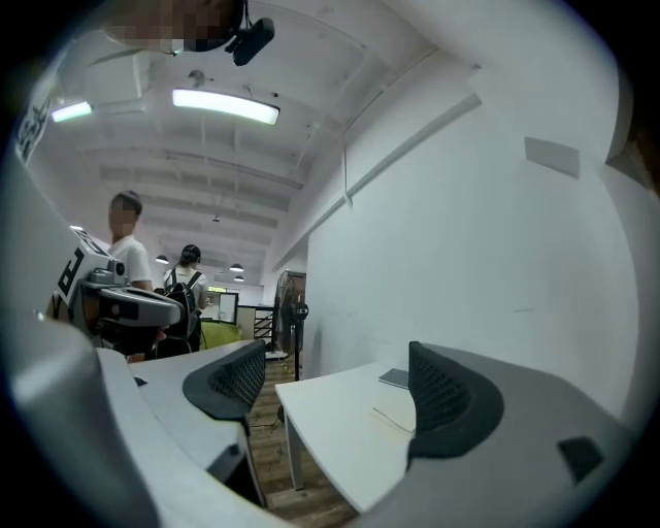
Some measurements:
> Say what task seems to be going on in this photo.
No clear task; people are standing nearby
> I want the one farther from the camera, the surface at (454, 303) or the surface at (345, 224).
The surface at (345, 224) is deeper.
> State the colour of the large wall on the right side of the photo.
White
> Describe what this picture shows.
A fisheye view of a bright indoor room with a white table, black and grey gripper parts in the foreground, two people standing on the left and a black fan in the background.
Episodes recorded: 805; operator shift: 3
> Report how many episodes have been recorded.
805 episodes have been recorded.
